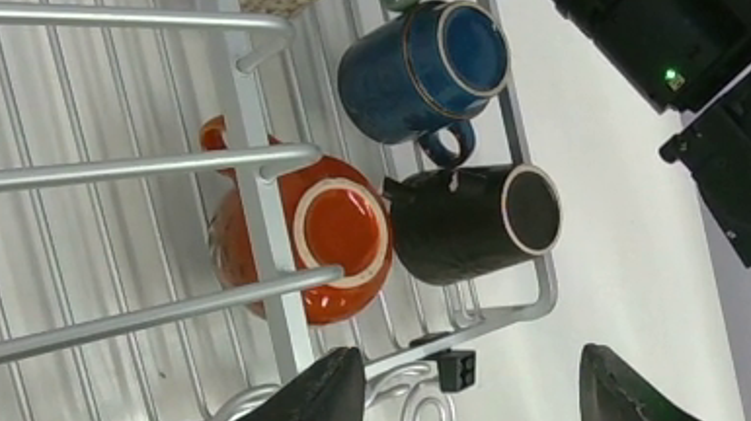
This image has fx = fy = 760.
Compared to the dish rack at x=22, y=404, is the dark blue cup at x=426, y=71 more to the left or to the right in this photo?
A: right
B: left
A
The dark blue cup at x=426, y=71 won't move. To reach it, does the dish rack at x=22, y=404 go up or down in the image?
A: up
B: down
A
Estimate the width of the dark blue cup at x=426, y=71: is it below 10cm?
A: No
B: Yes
B
